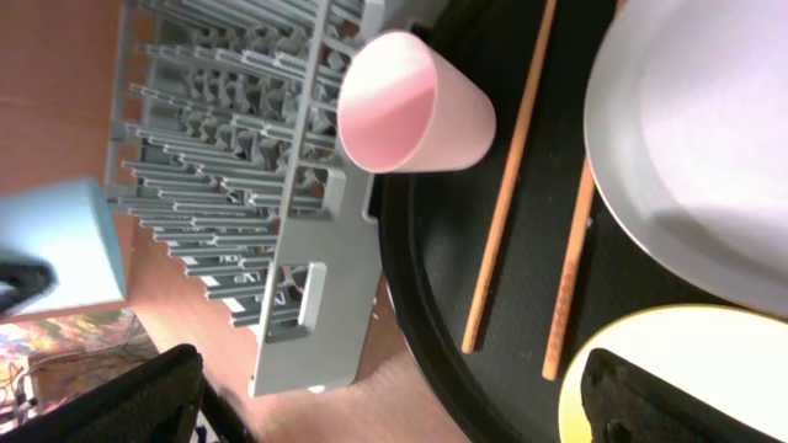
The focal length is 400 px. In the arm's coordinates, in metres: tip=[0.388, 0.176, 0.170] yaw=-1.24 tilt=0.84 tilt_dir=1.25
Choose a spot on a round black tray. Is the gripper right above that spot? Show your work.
Round black tray: at (496, 395)
Spot straight below the gripper: (597, 293)
Offset right in the image ≈ -0.064 m
Offset up in the image ≈ -0.074 m
Image right, in the arm's axes = (cos(yaw), sin(yaw)) = (cos(-1.24), sin(-1.24)) = (0.325, -0.946)
Image up, in the arm's axes = (-sin(yaw), cos(yaw)) = (0.946, 0.325)
Move = offset right * image right + offset up * image up = -0.064 * (0.325, -0.946) + (-0.074) * (0.946, 0.325) = (-0.091, 0.036) m
Target = tip + move = (0.388, 0.176) + (-0.091, 0.036) = (0.297, 0.212) m
Distance to move = sqrt((-0.091)^2 + 0.036^2) = 0.098 m
Lined up (within 0.02 m)? 0.098 >= 0.02, so no
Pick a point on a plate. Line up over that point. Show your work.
Plate: at (687, 103)
Spot straight below the gripper: (597, 293)
Offset right in the image ≈ 0.044 m
Offset up in the image ≈ 0.098 m
Image right, in the arm's axes = (cos(yaw), sin(yaw)) = (cos(-1.24), sin(-1.24)) = (0.325, -0.946)
Image up, in the arm's axes = (-sin(yaw), cos(yaw)) = (0.946, 0.325)
Move = offset right * image right + offset up * image up = 0.044 * (0.325, -0.946) + 0.098 * (0.946, 0.325) = (0.107, -0.010) m
Target = tip + move = (0.388, 0.176) + (0.107, -0.010) = (0.495, 0.166) m
Distance to move = sqrt(0.107^2 + (-0.010)^2) = 0.107 m
Lined up before moving (within 0.02 m)? 0.107 >= 0.02, so no
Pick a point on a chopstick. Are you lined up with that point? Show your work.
Chopstick: at (537, 60)
Spot straight below the gripper: (597, 293)
Offset right in the image ≈ -0.030 m
Offset up in the image ≈ 0.141 m
Image right, in the arm's axes = (cos(yaw), sin(yaw)) = (cos(-1.24), sin(-1.24)) = (0.325, -0.946)
Image up, in the arm's axes = (-sin(yaw), cos(yaw)) = (0.946, 0.325)
Move = offset right * image right + offset up * image up = -0.030 * (0.325, -0.946) + 0.141 * (0.946, 0.325) = (0.124, 0.074) m
Target = tip + move = (0.388, 0.176) + (0.124, 0.074) = (0.512, 0.250) m
Distance to move = sqrt(0.124^2 + 0.074^2) = 0.144 m
Lined up (within 0.02 m)? 0.144 >= 0.02, so no
